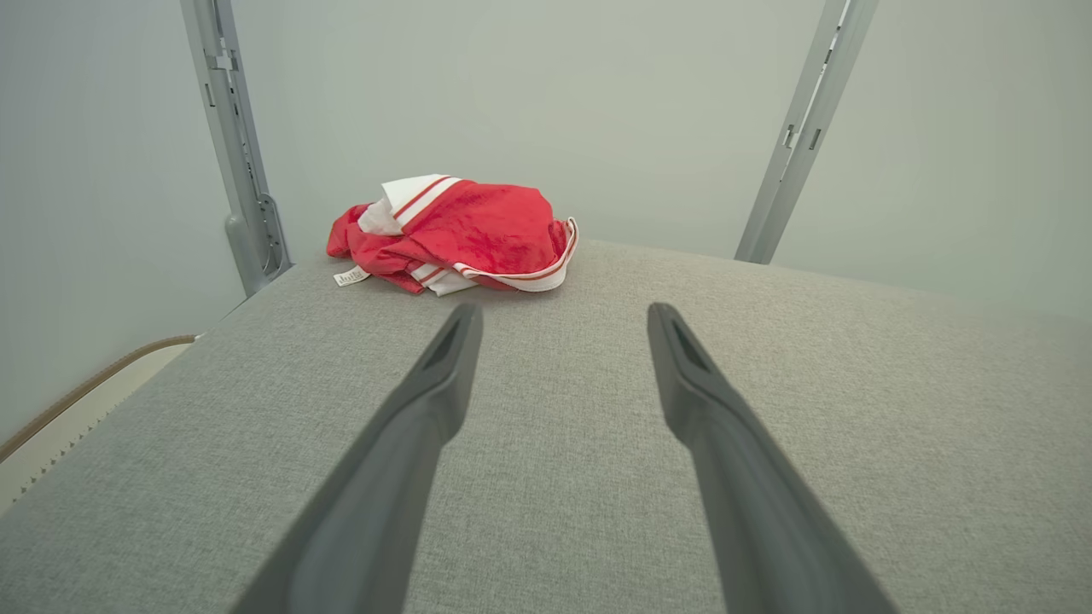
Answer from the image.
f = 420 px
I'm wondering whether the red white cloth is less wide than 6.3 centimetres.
nope
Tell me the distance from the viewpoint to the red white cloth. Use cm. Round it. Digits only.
36
